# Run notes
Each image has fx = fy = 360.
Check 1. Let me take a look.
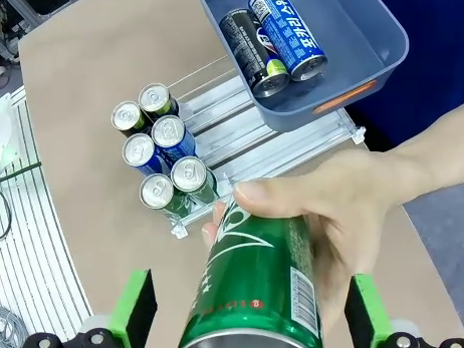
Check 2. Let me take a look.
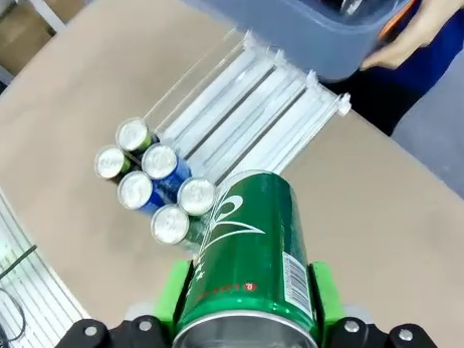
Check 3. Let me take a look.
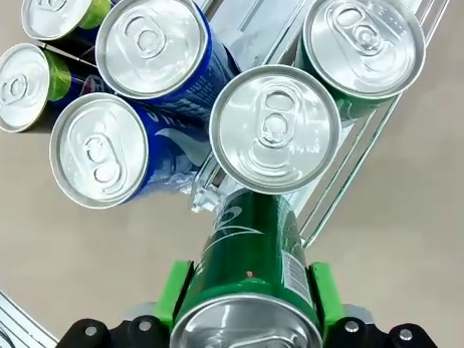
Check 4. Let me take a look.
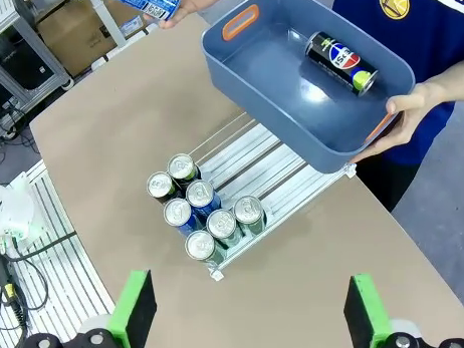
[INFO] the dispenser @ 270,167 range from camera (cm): 79.5
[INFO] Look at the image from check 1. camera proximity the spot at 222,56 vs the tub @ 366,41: tub @ 366,41
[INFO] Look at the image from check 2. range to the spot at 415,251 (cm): 53.2
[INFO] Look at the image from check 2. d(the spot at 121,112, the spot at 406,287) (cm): 61.7
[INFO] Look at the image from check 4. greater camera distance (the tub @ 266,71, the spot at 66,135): spot at 66,135
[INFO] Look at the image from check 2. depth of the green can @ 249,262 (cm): 12.0
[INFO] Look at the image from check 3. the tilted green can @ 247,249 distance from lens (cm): 12.7
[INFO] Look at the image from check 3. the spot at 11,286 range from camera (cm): 33.8
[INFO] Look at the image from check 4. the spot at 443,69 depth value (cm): 56.9
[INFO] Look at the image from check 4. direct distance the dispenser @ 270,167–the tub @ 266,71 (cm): 26.1
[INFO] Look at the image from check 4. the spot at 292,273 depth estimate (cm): 71.5
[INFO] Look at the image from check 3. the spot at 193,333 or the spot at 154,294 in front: spot at 193,333
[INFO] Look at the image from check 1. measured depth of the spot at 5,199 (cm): 85.7
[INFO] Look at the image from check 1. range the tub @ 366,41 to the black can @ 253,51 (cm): 15.6
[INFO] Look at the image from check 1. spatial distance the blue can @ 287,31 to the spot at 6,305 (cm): 92.7
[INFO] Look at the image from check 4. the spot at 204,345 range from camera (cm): 68.9
